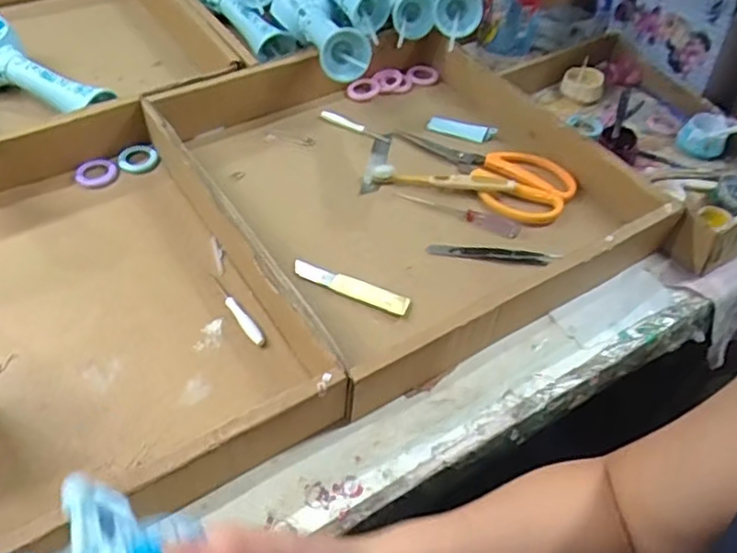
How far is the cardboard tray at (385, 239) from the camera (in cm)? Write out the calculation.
Edge pixels: (235, 71), (450, 369)
True size parallel to the image plane ≈ 35.0 cm
Size in the image = sqrt((450 - 235)^2 + (369 - 71)^2) = 367 px
Focal length ≈ 650 px
Distance = focal length * true size / size in the image = 650 * 35.0 / 367 = 62.0 cm
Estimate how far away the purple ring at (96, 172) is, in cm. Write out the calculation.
Edge pixels: (74, 178), (119, 169)
True size parallel to the image plane ≈ 4.4 cm
Size in the image = sqrt((119 - 74)^2 + (178 - 169)^2) = 46 px
Distance = focal length * true size / size in the image = 650 * 4.4 / 46 = 62.2 cm
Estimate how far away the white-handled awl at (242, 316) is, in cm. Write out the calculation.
Edge pixels: (212, 277), (264, 345)
True size parallel to the image plane ≈ 7.0 cm
Size in the image = sqrt((264 - 212)^2 + (345 - 277)^2) = 86 px
Distance = focal length * true size / size in the image = 650 * 7.0 / 86 = 52.9 cm
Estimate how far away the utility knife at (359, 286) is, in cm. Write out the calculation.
Edge pixels: (293, 266), (408, 309)
True size parallel to the image plane ≈ 10.4 cm
Size in the image = sqrt((408 - 293)^2 + (309 - 266)^2) = 123 px
Distance = focal length * true size / size in the image = 650 * 10.4 / 123 = 55.0 cm
